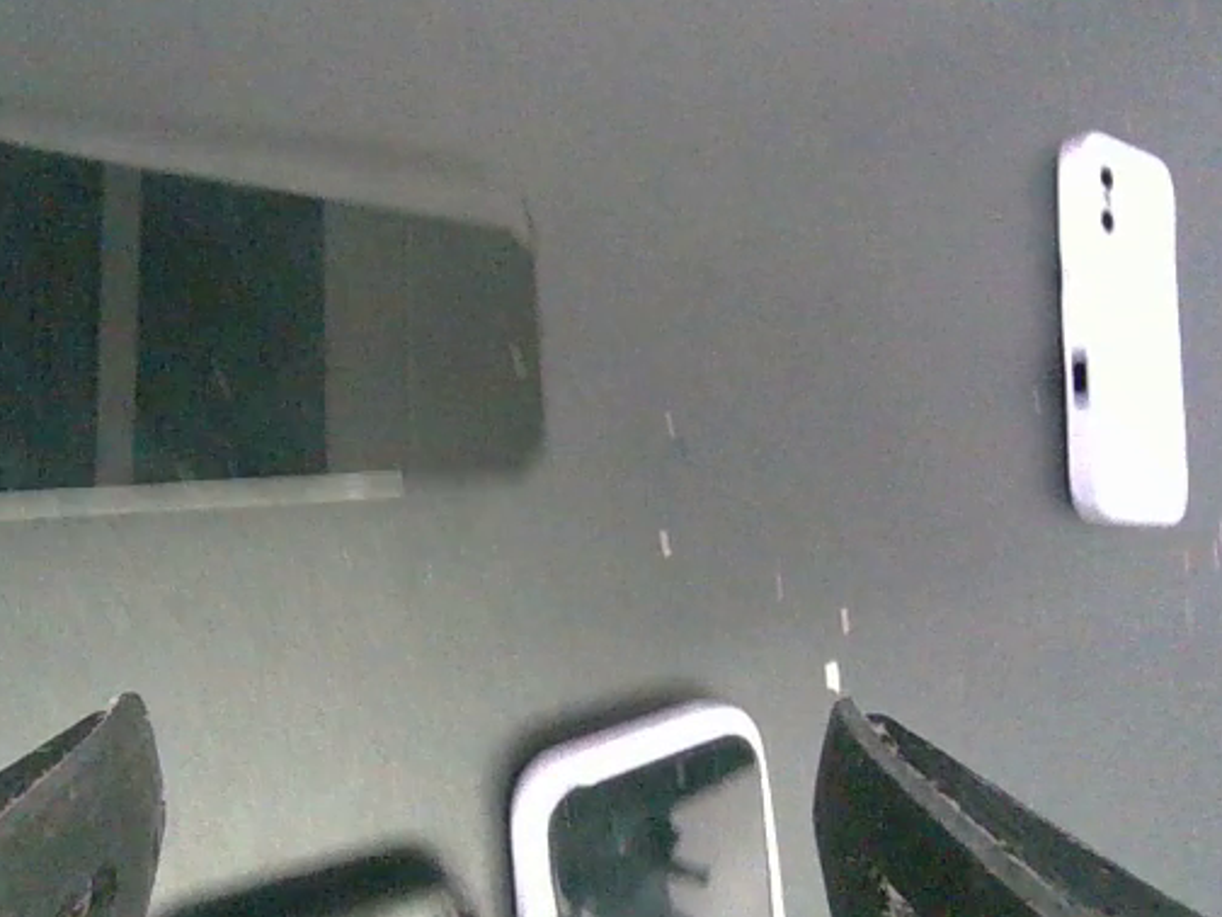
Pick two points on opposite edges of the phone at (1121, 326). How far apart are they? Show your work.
Physical size: about 15.6 cm
Opposite edges: (1114, 138), (1129, 521)
Size in pixels = sqrt((1129 - 1114)^2 + (521 - 138)^2) = 383 px
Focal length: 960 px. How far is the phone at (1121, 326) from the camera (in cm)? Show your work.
Distance = focal length * physical size / size in pixels = 960 * 15.6 / 383 = 39.1 cm
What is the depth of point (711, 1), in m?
0.28
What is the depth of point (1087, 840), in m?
0.36
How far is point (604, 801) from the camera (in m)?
0.23
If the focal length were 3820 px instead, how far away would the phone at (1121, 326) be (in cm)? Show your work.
Distance = focal length * physical size / size in pixels = 3820 * 15.6 / 383 = 155.6 cm
